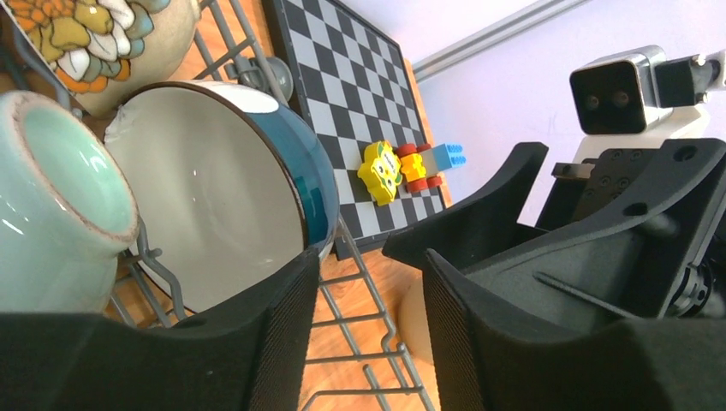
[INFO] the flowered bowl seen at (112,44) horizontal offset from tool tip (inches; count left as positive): +4
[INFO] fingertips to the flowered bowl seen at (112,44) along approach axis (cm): 5
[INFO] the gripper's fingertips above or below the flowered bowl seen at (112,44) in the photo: below
